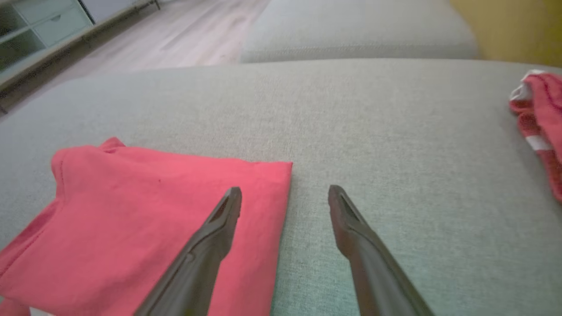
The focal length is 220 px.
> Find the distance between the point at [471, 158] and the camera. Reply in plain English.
The camera sees the point at [471, 158] at a depth of 7.3 in.
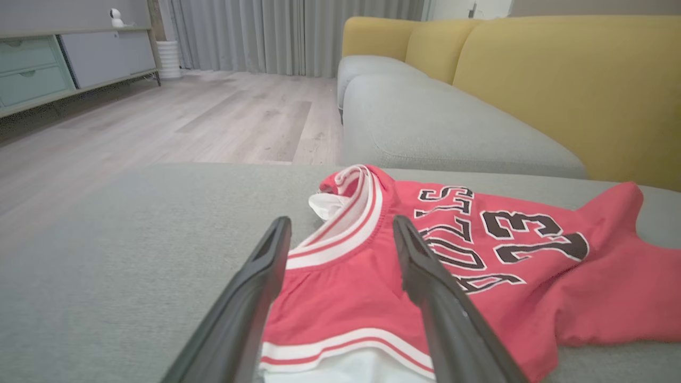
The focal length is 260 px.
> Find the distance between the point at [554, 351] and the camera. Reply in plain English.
The camera sees the point at [554, 351] at a depth of 6.2 in.
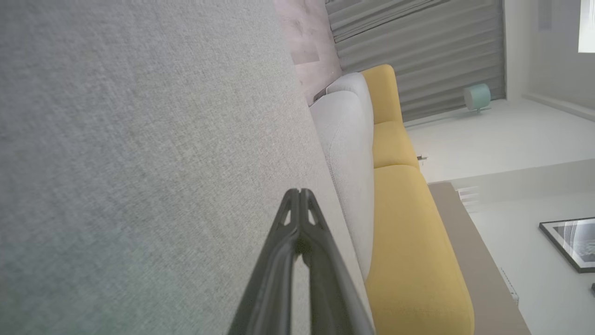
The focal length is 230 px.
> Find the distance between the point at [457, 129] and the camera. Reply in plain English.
The camera sees the point at [457, 129] at a depth of 103.9 in.
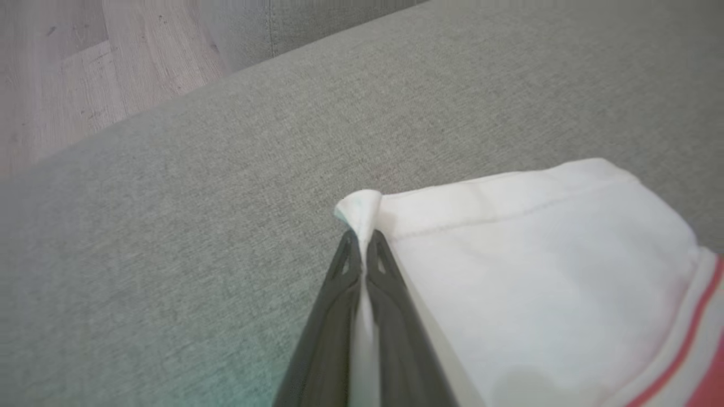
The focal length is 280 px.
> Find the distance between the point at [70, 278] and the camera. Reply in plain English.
The camera sees the point at [70, 278] at a depth of 4.3 in.
